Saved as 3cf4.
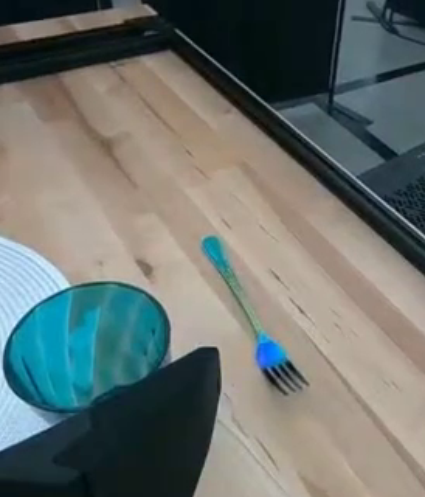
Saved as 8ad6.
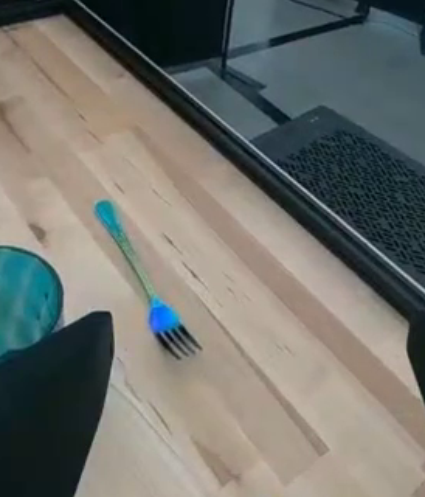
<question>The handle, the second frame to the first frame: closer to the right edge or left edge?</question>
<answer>right edge</answer>
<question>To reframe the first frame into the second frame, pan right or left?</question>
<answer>right</answer>
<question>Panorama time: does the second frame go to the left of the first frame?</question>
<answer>no</answer>
